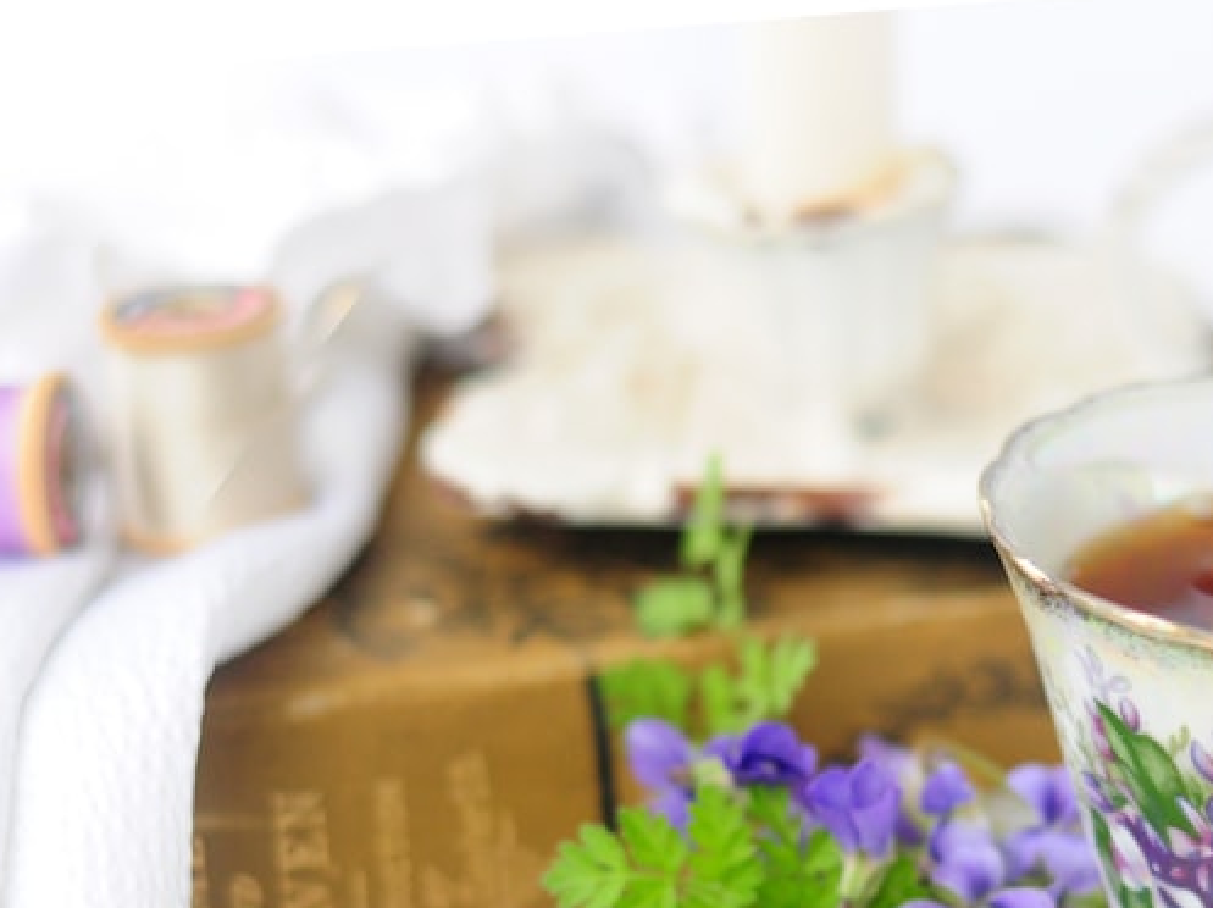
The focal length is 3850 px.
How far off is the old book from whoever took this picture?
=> 47.7 cm
